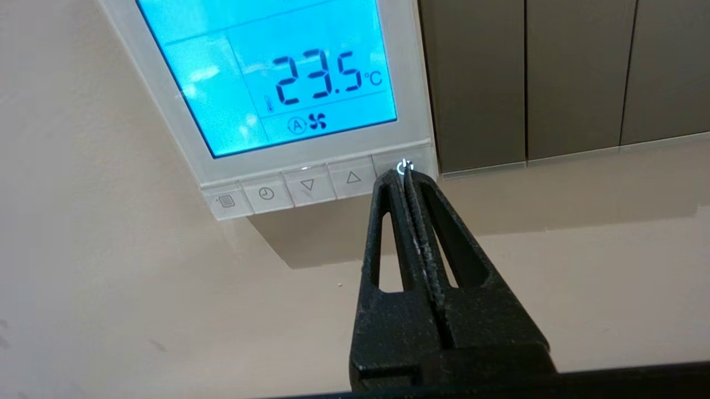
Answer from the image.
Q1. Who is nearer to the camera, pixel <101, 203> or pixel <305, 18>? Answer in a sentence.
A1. That would be pixel <305, 18>.

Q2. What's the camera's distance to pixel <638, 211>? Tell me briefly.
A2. Estimated at 14.2 cm.

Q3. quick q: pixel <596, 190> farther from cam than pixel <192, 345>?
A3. No.

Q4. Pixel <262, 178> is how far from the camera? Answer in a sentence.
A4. That's 12.0 cm.

